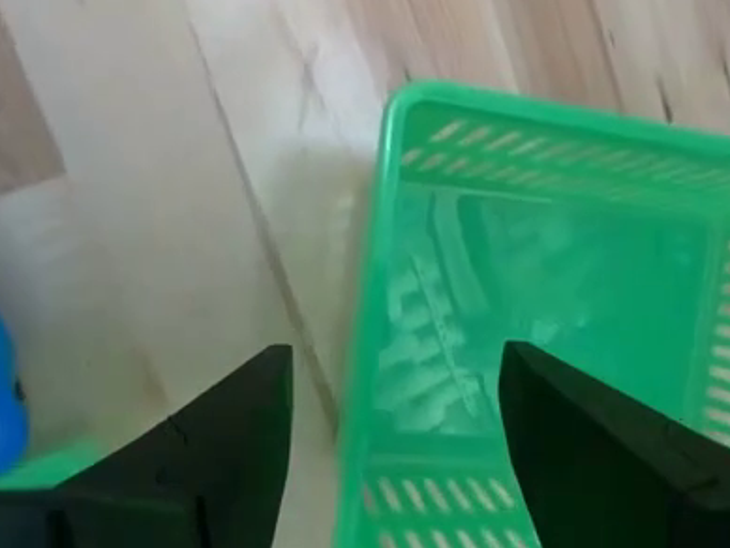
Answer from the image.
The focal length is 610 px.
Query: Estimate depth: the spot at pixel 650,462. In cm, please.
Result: 6.6 centimetres.
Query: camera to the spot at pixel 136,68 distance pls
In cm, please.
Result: 15.6 centimetres.
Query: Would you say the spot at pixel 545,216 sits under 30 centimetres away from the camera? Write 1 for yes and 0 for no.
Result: 1
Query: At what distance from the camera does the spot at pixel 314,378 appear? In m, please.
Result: 0.180 metres.
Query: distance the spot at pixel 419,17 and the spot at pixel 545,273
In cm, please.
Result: 8.8 centimetres.
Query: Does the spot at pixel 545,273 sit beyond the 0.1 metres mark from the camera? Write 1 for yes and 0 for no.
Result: 1
